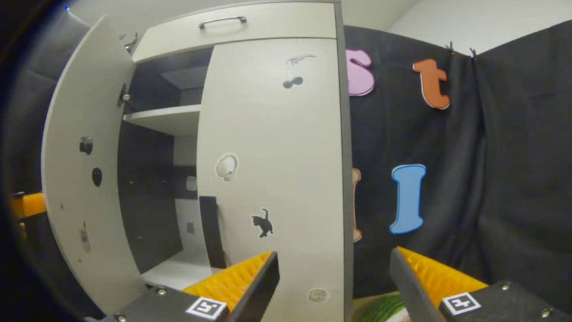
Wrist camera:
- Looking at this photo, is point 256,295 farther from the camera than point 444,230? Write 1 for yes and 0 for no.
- 0
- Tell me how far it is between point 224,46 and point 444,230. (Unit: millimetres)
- 1049mm
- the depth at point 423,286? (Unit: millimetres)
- 78mm
